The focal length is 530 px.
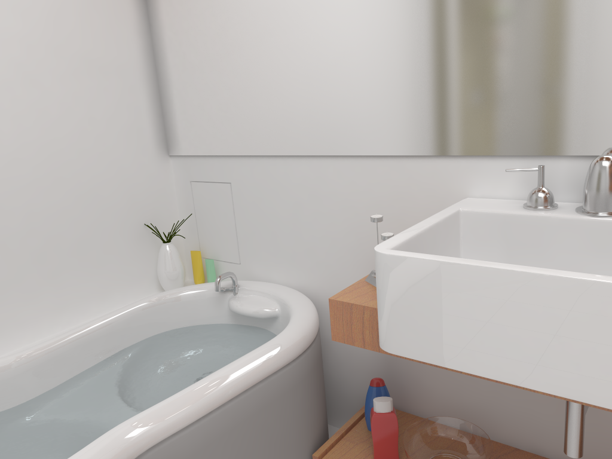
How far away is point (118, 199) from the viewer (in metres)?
2.05

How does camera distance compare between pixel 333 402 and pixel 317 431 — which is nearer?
pixel 317 431

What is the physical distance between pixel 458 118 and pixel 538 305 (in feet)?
2.29

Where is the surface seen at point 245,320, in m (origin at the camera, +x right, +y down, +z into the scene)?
(-0.23, 0.34, 1.98)

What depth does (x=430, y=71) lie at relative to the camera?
146 centimetres

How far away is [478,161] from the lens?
1444 millimetres

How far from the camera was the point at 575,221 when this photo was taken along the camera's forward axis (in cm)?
120

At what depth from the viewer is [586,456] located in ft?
4.80

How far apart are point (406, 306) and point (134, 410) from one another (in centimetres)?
88

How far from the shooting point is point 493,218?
1315 mm

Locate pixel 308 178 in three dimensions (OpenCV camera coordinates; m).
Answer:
(0.01, -0.17, 1.81)

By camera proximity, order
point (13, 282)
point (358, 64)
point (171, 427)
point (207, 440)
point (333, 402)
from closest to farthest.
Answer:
1. point (171, 427)
2. point (207, 440)
3. point (358, 64)
4. point (13, 282)
5. point (333, 402)

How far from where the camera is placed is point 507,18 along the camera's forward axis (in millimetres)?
1304

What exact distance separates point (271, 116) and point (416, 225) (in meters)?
0.81

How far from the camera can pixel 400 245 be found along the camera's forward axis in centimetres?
112

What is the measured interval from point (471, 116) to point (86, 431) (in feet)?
4.33

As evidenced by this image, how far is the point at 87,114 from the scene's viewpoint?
192 centimetres

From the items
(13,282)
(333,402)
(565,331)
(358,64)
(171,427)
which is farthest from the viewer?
(333,402)

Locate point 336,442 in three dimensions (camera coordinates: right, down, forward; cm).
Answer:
(10, 67, 168)

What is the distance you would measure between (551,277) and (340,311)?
2.09 feet

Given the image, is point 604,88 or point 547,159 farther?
point 547,159

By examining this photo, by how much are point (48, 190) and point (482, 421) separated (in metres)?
1.62

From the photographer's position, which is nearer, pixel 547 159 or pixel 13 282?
pixel 547 159
